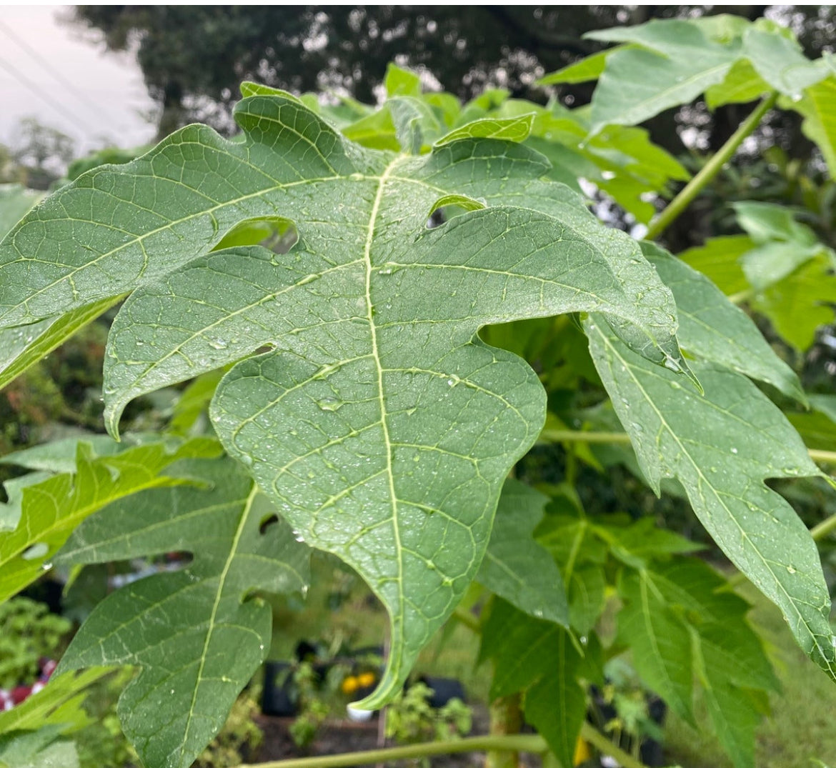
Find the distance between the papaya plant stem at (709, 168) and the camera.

~79.4 centimetres.

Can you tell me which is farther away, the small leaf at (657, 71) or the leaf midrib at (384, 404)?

The small leaf.

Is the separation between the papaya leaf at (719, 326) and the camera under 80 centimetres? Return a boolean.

True

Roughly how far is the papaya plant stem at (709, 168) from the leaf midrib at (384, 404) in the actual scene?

~46.9 centimetres.

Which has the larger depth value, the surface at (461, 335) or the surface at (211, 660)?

The surface at (211, 660).

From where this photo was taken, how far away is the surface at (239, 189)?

~52.4 centimetres.

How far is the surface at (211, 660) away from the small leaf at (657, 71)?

~52.9 centimetres.

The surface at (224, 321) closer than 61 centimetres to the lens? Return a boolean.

True

